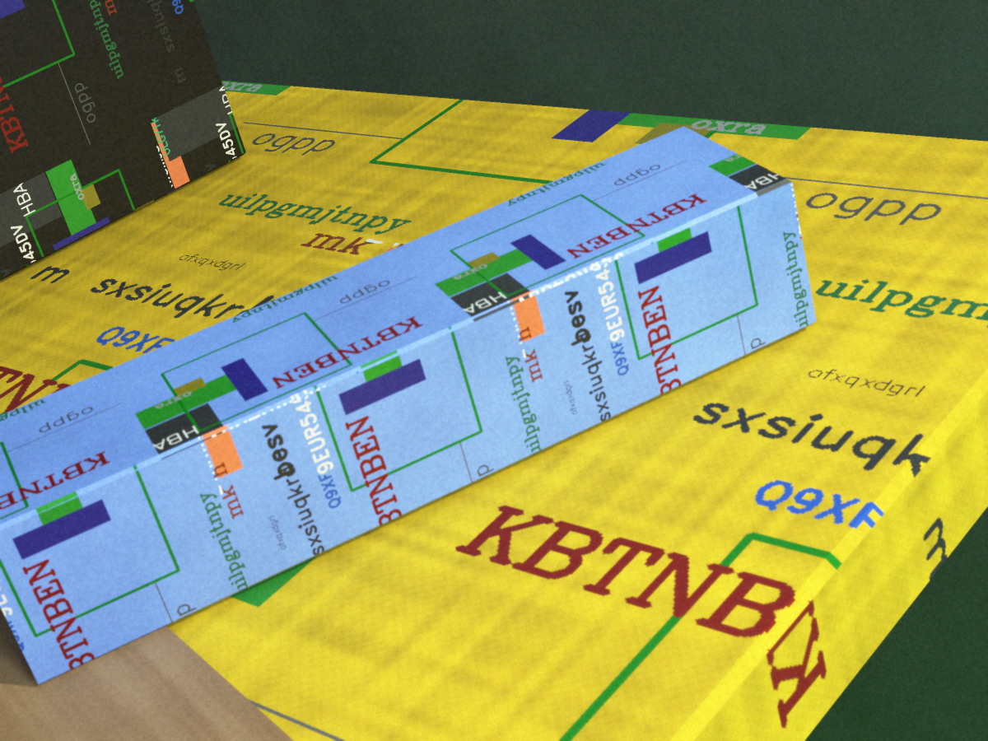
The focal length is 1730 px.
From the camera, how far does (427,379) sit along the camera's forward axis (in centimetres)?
33.6

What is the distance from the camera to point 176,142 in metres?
0.525

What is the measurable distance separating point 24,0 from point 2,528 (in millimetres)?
221

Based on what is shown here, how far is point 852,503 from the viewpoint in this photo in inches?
12.46

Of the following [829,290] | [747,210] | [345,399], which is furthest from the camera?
[829,290]

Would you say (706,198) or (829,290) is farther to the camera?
(829,290)

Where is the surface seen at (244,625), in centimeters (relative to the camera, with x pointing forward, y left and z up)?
(33.0, 4.8, -4.9)

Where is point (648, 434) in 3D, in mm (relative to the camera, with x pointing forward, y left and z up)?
(352, -32, -13)

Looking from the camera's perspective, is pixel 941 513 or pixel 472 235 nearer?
pixel 941 513

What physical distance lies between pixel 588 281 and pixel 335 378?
0.054 m

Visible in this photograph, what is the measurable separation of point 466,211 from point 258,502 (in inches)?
6.20

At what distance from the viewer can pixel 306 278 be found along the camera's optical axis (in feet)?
1.495

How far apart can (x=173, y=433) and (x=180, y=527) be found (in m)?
0.018

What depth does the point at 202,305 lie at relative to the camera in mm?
457

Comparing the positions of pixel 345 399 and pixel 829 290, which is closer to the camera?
pixel 345 399

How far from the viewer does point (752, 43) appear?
0.582 meters

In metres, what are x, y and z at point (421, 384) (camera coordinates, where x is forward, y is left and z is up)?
(0.336, 0.014, -0.003)

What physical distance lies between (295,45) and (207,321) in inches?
12.38

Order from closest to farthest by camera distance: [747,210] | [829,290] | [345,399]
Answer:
[345,399]
[747,210]
[829,290]

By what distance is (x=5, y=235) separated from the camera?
1.636ft

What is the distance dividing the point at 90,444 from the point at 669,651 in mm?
118

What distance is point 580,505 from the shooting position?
1.105ft

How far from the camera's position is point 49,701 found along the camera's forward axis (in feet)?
1.057
